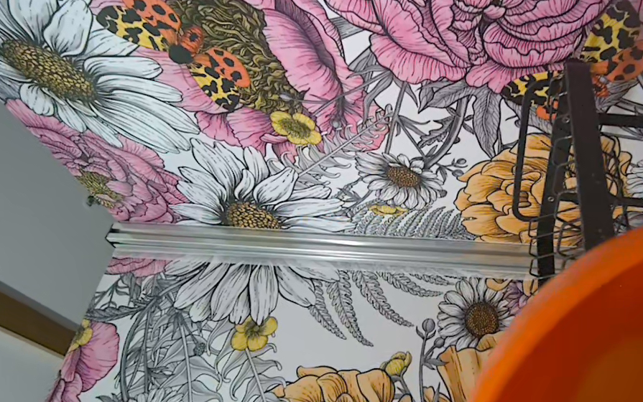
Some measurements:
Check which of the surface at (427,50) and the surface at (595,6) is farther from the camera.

The surface at (427,50).

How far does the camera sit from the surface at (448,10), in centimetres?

Roughly 44.5cm.

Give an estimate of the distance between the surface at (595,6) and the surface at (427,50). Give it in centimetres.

Roughly 16.9cm.

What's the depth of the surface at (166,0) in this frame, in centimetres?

Roughly 53.9cm.

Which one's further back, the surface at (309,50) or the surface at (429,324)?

The surface at (429,324).

